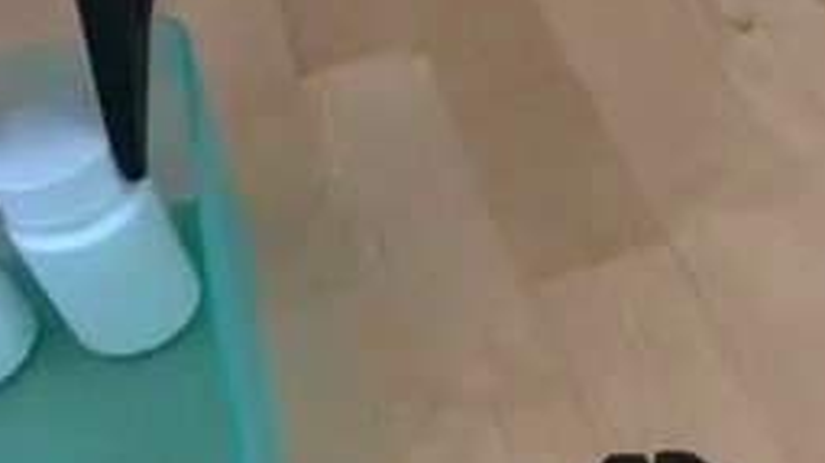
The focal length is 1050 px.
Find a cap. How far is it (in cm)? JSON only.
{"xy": [46, 157], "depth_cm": 26.6}
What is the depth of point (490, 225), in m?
0.331
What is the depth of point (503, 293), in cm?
31.4
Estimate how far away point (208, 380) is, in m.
0.305
